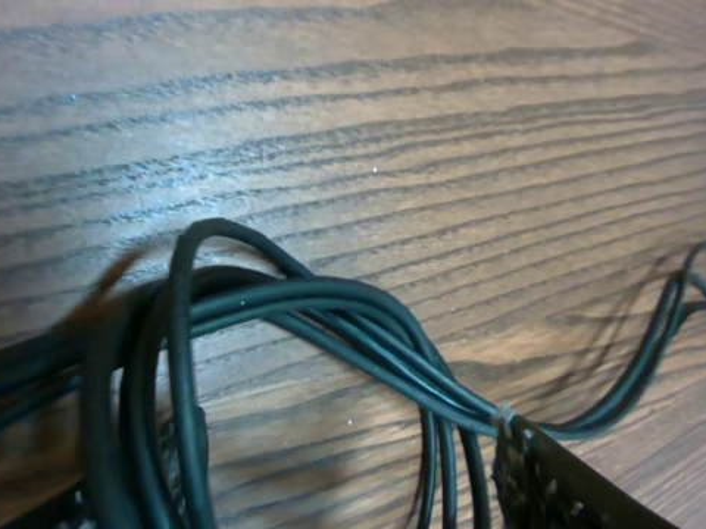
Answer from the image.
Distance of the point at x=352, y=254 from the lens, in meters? Estimated at 0.132 meters.
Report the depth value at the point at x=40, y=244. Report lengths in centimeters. The depth is 9.3 centimeters.
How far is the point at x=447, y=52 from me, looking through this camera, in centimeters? Depth: 15.5 centimeters.
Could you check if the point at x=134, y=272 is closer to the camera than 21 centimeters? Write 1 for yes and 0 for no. 1
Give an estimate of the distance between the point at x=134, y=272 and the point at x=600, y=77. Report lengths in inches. That's roughly 7.9 inches.
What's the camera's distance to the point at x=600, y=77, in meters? The camera is 0.203 meters from the point at x=600, y=77.
